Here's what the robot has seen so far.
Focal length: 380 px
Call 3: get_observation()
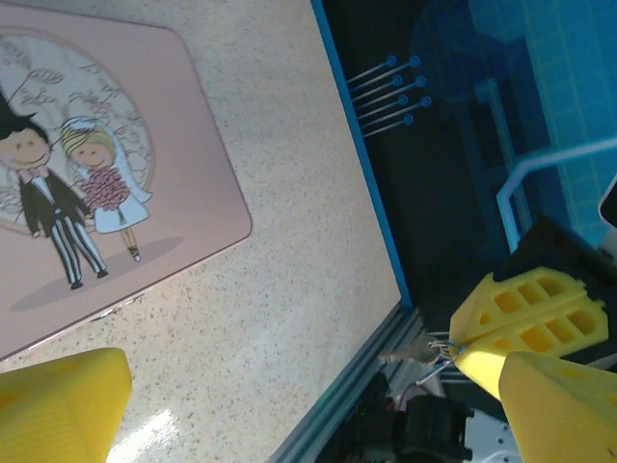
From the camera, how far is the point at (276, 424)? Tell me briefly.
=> Estimated at 40.8cm.
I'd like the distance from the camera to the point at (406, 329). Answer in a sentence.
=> That's 71.6cm.
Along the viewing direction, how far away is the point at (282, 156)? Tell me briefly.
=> Maybe 51.4cm.
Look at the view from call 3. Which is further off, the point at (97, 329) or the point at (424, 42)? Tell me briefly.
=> the point at (424, 42)
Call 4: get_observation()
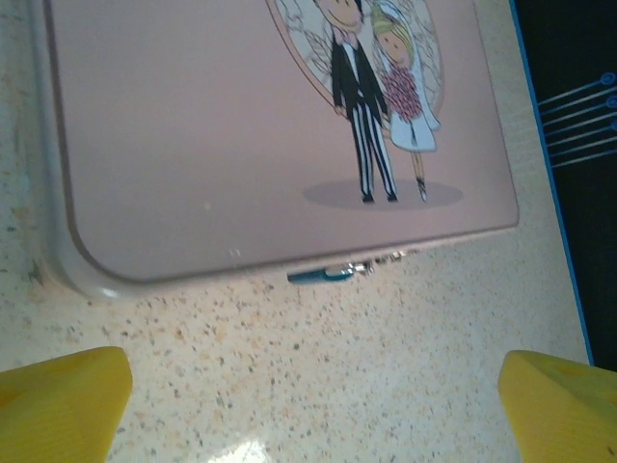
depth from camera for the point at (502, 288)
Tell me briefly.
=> 39.9cm or so.
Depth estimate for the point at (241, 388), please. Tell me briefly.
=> Close to 18.2cm.
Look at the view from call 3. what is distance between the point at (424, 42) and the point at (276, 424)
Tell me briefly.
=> Around 63.4cm.
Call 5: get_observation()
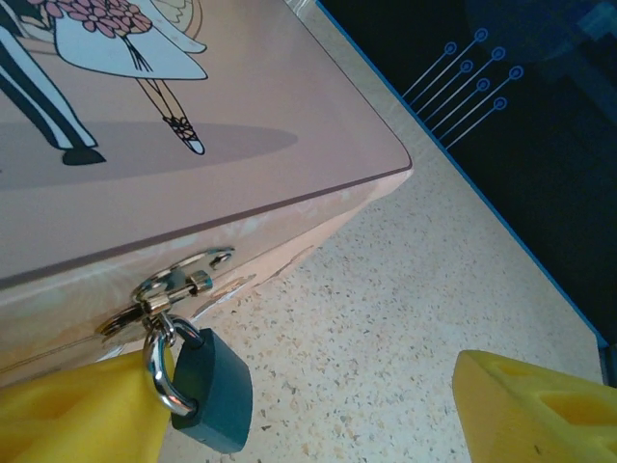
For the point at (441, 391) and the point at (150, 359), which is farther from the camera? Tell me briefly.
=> Probably the point at (441, 391).
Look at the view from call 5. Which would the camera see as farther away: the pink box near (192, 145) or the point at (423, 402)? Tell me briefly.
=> The point at (423, 402), I'd say.
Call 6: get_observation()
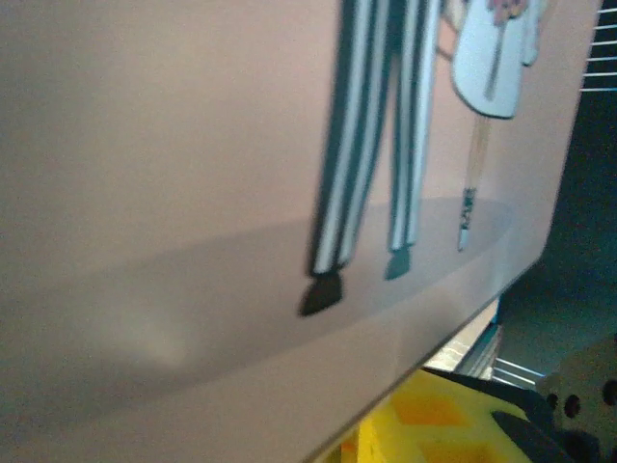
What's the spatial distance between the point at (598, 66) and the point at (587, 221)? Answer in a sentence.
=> The distance is about 20.3cm.
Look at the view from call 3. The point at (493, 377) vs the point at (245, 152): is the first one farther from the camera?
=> No.
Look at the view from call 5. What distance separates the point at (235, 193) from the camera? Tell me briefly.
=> 7.9cm, roughly.
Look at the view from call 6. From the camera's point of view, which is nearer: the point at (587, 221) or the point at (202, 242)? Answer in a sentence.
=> It looks like the point at (202, 242) is nearer.
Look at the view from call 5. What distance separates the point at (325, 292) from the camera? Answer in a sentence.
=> It's about 21.0cm away.
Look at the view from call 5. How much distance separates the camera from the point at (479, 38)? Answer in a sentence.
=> That's 52.9cm.
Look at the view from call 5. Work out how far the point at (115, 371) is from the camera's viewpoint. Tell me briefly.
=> 7.6cm or so.
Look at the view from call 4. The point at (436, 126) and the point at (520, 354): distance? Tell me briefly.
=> About 12.2cm.
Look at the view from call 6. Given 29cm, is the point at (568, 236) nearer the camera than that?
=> No.
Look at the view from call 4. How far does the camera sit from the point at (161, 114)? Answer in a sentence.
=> I'd say 8.8cm.
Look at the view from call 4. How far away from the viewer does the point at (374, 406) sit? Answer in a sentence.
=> I'd estimate 24.0cm.
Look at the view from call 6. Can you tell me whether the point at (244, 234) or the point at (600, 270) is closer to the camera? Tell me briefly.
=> Should be the point at (244, 234).
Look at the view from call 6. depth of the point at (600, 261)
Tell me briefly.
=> Close to 51.5cm.
